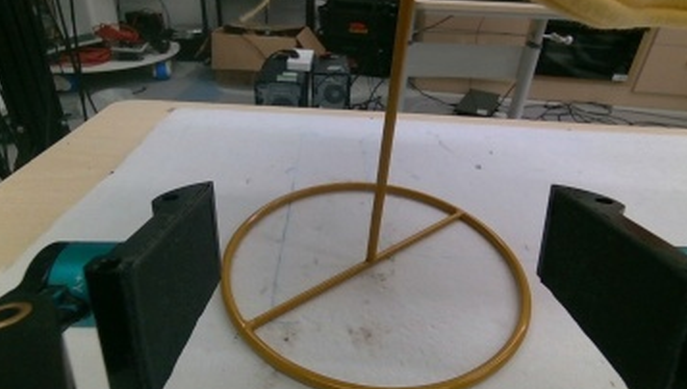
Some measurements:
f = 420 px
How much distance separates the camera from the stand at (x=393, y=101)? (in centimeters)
Approximately 17.9 cm
